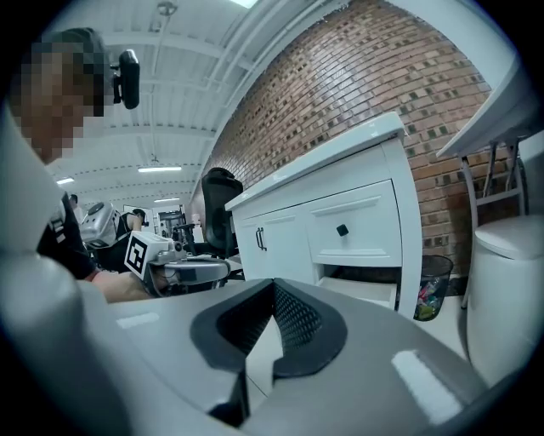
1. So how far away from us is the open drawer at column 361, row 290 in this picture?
about 329 mm
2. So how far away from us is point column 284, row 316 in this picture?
about 78 mm
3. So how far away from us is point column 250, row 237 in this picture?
about 795 mm
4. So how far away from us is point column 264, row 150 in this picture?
about 1263 mm
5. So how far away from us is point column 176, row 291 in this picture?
about 187 mm
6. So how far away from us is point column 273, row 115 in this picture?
about 1082 mm
